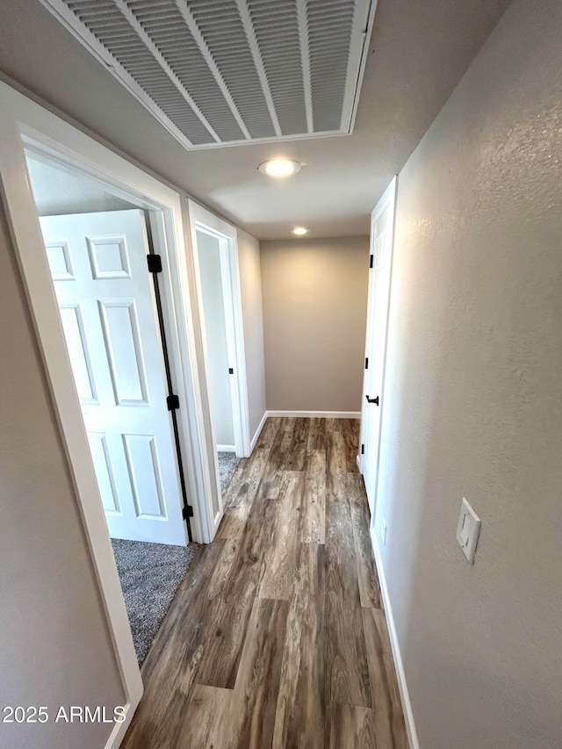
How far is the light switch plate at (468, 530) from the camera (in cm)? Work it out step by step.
Endpoints: (464, 497), (472, 564)
True size: about 16.1 cm
Size in the image = sqrt((472 - 464)^2 + (564 - 497)^2) = 67 px
Focal length: about 300 px
Distance from the camera = focal length * true size / size in the image = 300 * 16.1 / 67 = 72.1 cm
